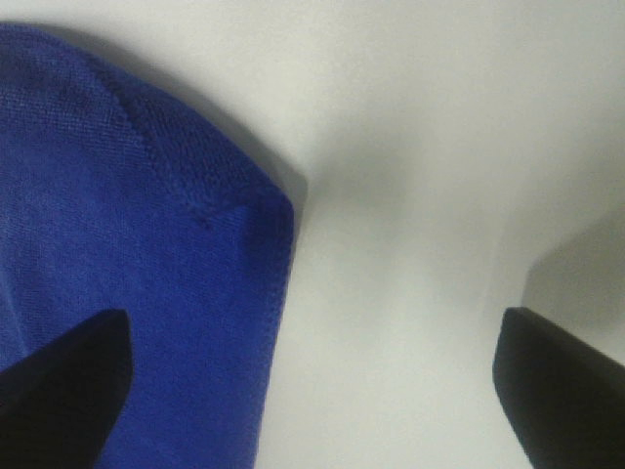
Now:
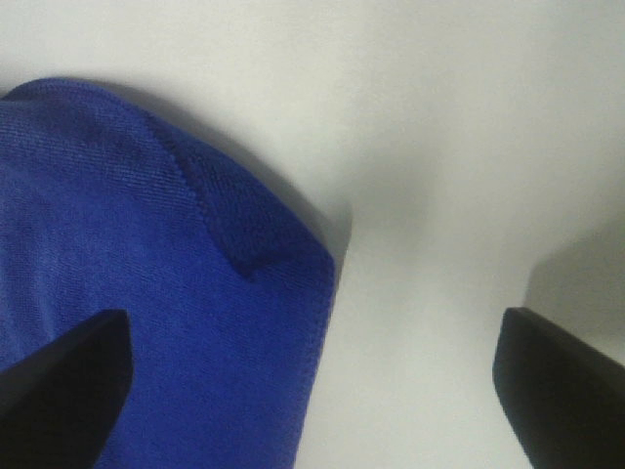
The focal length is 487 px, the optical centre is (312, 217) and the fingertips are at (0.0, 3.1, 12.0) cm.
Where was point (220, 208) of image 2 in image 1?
[170, 152]
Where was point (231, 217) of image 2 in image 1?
[182, 161]
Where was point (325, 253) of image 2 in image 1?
[283, 197]
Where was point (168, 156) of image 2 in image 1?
[112, 99]
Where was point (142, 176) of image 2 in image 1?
[88, 124]
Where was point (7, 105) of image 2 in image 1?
out of view
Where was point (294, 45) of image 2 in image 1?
out of view
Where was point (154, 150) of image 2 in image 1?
[101, 97]
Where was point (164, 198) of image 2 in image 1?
[113, 147]
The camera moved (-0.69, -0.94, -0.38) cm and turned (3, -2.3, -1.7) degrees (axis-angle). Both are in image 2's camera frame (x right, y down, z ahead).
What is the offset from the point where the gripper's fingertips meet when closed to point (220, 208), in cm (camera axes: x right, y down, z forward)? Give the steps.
Same point in image 1: (170, 152)
Lens distortion: small
Corrected for the turn = (170, 152) rotated by (-3, 2.3, 1.7) degrees = (193, 175)
Disparity in y = 175 - 208 = -33 px
Pixels from centre = 175 - 217 = -42 px
Depth = (focal length * move down - pixels from centre * move ahead) / disparity = (487 * (-0.94) - (-42) * (-0.38)) / (-33) = (-457.78 - 15.96) / (-33) = -473.74 / (-33) = 14.4 cm
Right of the camera = (x - centre x) * depth / focal length = (220 - 312) * 14.4 / 487 = -2.7 cm
Down from the camera = (y - centre y) * depth / focal length = (208 - 217) * 14.4 / 487 = -0.3 cm
From the fingertips = (right, down, depth) - fingertips = (-2.7, -0.3, 14.4) - (0.0, 3.1, 12.0) = (-2.7, -3.4, 2.4) cm
Is that point where the fingertips would close? no
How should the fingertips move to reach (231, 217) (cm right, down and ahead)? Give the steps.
Same point in image 1: (182, 161)
Lens distortion: small
Corrected for the turn = (182, 161) rotated by (-3, 2.3, 1.7) degrees = (205, 184)
Disparity in y = 184 - 217 = -33 px
Pixels from centre = 184 - 217 = -33 px
Depth = (focal length * move down - pixels from centre * move ahead) / disparity = (487 * (-0.94) - (-33) * (-0.38)) / (-33) = (-457.78 - 12.54) / (-33) = -470.32 / (-33) = 14.3 cm
Right of the camera = (x - centre x) * depth / focal length = (231 - 312) * 14.3 / 487 = -2.4 cm
Down from the camera = (y - centre y) * depth / focal length = (217 - 217) * 14.3 / 487 = 0.0 cm
From the fingertips = (right, down, depth) - fingertips = (-2.4, 0.0, 14.3) - (0.0, 3.1, 12.0) = (-2.4, -3.1, 2.3) cm
Is that point where the fingertips would close? no
